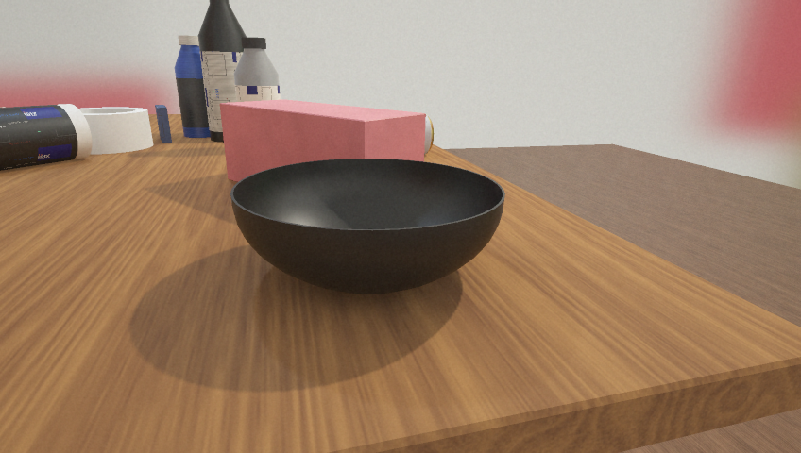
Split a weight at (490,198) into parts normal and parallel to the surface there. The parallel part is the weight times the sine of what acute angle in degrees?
81
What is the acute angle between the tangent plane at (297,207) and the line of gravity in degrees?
37
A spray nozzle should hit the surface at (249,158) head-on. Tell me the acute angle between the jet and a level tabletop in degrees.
0
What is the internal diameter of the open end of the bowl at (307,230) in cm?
14.7
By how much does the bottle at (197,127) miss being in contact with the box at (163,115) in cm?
2.5
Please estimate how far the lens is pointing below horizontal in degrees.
20
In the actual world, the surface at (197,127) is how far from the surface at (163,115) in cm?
6.2
